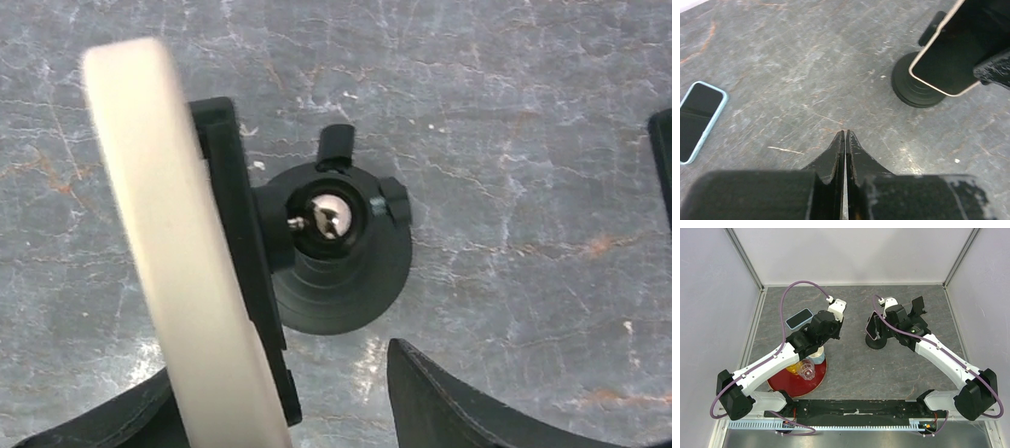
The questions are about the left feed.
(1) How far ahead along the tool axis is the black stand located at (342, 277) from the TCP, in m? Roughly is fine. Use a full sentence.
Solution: Moving straight along its axis, the tool tip reaches the level of the black stand located at (342, 277) after 0.12 metres.
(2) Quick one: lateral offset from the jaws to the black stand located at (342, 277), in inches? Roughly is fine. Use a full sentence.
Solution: Lining my fingers up with the black stand located at (342, 277) takes a sideways move of 1 inch to the right.
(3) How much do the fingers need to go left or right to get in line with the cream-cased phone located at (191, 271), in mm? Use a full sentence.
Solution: In the left-right direction, the cream-cased phone located at (191, 271) is displaced from the claw by 17 millimetres to the left.
